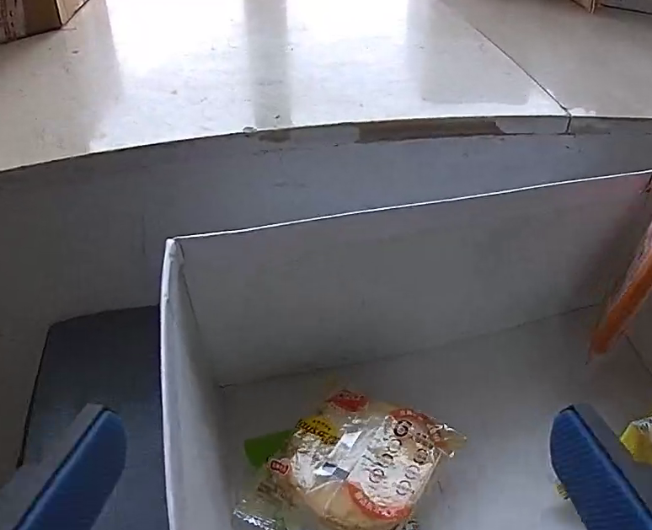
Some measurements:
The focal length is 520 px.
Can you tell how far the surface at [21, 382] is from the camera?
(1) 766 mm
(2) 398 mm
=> (2)
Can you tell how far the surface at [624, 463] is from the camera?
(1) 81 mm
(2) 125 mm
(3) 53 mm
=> (1)
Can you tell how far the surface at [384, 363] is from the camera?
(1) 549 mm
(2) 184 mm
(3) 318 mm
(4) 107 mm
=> (3)
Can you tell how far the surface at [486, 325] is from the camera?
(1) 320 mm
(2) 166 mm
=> (1)
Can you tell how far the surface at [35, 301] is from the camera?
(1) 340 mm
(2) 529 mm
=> (1)
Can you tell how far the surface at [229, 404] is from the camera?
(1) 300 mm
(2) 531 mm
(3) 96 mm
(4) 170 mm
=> (1)
